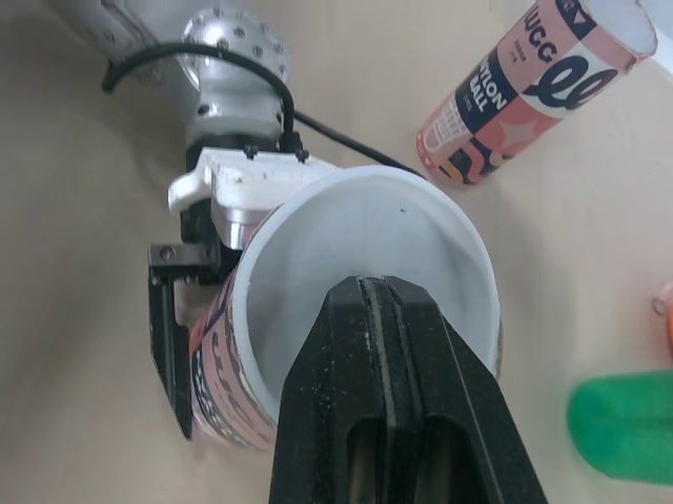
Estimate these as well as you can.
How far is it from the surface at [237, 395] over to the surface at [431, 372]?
0.060 metres
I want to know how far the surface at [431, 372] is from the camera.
0.062 metres
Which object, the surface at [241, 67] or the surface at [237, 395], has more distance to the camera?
the surface at [241, 67]
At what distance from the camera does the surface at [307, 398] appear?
0.061 metres
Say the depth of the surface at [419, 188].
0.098 metres
